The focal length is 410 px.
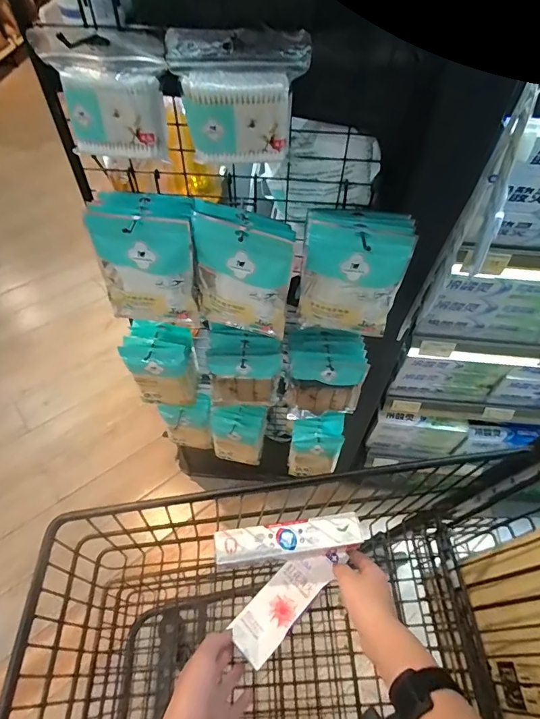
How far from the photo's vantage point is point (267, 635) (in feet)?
1.602

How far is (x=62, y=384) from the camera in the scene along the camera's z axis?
1.581 m

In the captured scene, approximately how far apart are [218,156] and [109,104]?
118 millimetres

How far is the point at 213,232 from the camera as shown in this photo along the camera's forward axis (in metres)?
0.507

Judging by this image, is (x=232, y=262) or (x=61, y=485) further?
(x=61, y=485)

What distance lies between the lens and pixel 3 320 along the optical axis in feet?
6.055

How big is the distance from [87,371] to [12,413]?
291mm

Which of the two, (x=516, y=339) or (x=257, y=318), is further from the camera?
(x=516, y=339)

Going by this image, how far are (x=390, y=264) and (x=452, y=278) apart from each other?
0.675 feet

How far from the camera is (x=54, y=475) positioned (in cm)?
136.1

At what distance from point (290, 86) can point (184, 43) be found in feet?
0.335

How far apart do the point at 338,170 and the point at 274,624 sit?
0.559 m

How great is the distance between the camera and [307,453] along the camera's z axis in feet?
2.969

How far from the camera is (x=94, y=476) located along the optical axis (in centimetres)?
136.4

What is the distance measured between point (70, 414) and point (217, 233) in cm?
124.3

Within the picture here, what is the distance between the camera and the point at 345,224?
510 mm

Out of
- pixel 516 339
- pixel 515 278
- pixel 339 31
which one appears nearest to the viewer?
pixel 339 31

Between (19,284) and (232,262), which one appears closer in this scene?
(232,262)

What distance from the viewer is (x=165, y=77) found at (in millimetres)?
416

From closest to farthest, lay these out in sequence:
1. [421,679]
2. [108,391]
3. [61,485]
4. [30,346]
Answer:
[421,679] → [61,485] → [108,391] → [30,346]

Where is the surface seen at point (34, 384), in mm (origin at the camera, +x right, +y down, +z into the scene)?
(-899, 97, 1574)

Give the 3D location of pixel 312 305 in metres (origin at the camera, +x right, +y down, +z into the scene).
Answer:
(0.061, -0.077, 0.587)

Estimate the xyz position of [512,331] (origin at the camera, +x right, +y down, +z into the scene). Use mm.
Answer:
(453, -52, 769)
